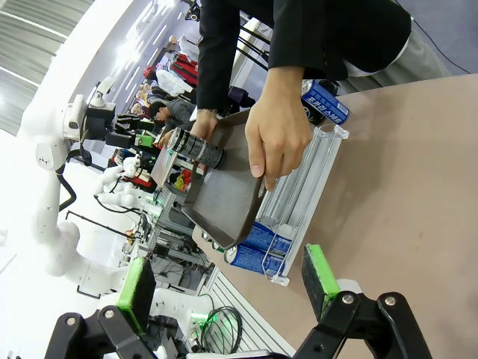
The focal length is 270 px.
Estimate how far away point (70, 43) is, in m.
2.933
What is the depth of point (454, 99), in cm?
36.0
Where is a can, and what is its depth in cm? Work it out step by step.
Pixel: (196, 149)
Endpoints: (171, 137), (220, 162)
Span in the image = sqrt((220 - 171)**2 + (162 - 137)**2) = 55 px
True span ~ 14.1 cm
Depth = focal length * true span / span in the image = 270 * 14.1 / 55 = 69.2 cm
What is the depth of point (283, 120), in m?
0.385
